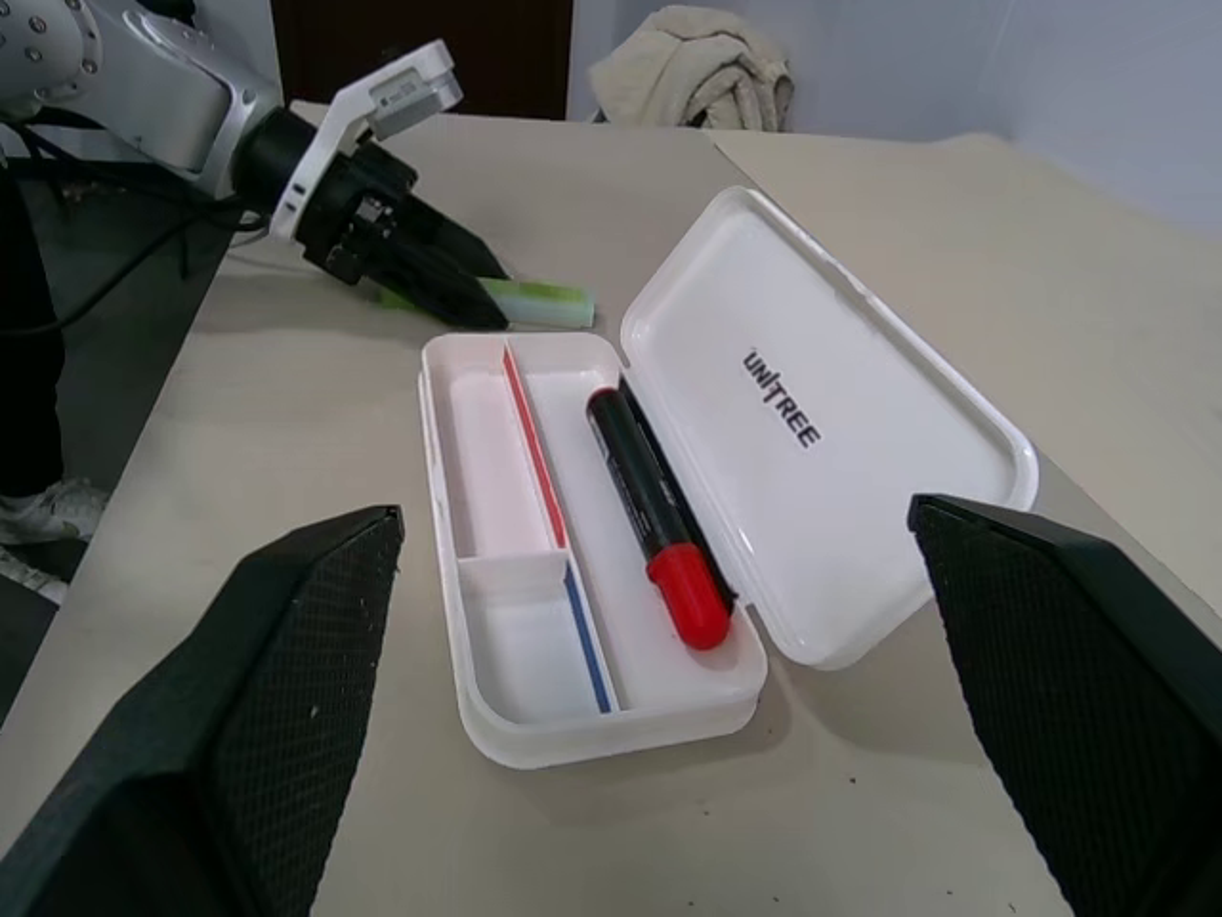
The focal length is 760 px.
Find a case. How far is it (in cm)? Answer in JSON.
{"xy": [799, 409], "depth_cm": 24.7}
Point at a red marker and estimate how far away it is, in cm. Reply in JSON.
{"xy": [676, 568], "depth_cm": 23.5}
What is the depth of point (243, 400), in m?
0.320
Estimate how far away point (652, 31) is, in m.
1.272
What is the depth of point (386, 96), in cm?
33.7
